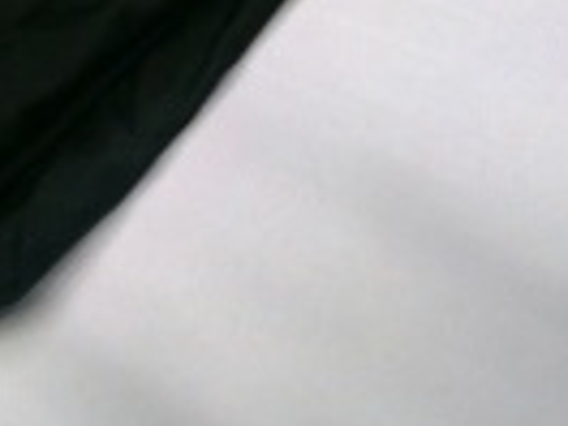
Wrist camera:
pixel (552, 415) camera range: 0.173 meters.
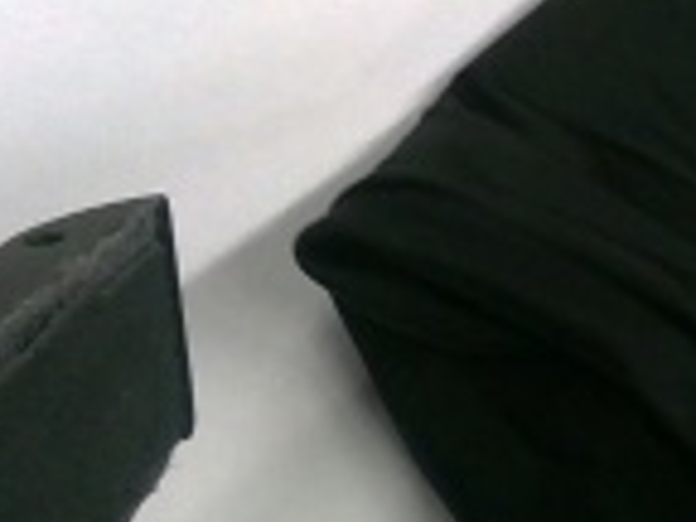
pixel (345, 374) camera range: 0.141 meters.
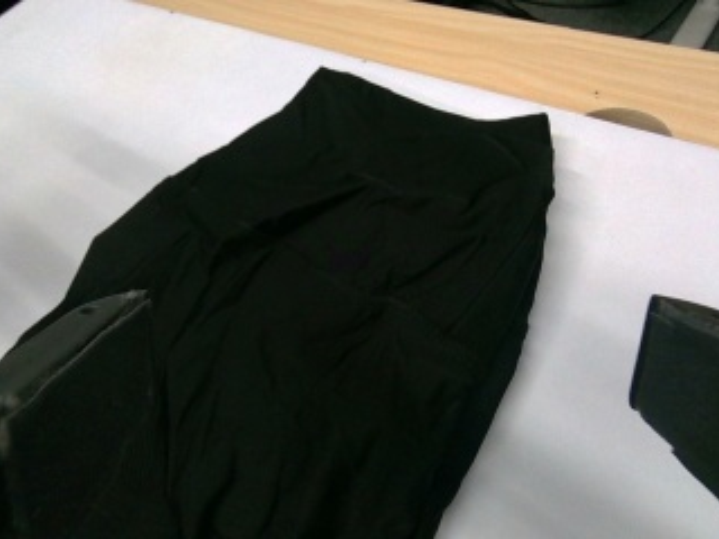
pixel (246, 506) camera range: 0.158 meters.
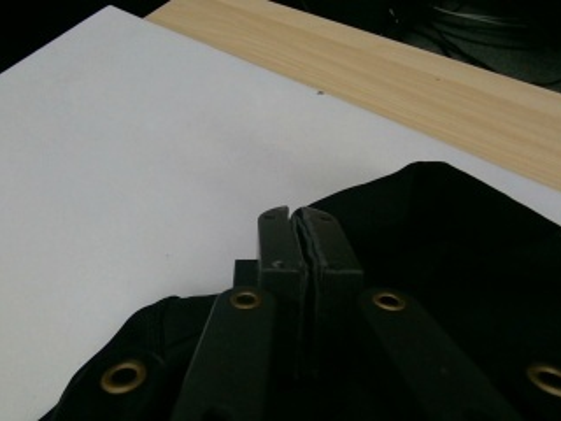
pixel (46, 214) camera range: 0.187 meters.
